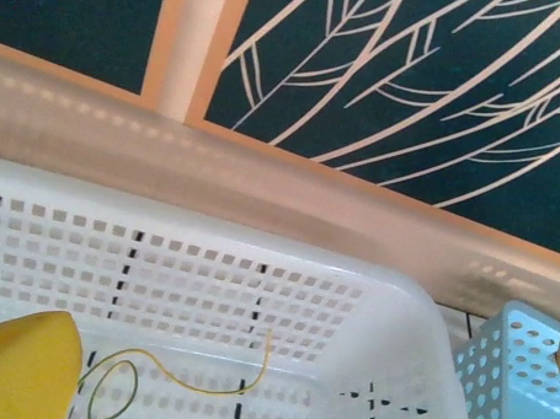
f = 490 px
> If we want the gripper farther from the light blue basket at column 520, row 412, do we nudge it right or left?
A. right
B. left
B. left
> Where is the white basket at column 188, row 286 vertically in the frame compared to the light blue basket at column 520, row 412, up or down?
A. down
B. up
B. up
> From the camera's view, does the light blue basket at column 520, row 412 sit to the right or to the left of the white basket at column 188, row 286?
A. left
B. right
B. right
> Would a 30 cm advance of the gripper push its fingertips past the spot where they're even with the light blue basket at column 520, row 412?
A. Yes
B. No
A. Yes
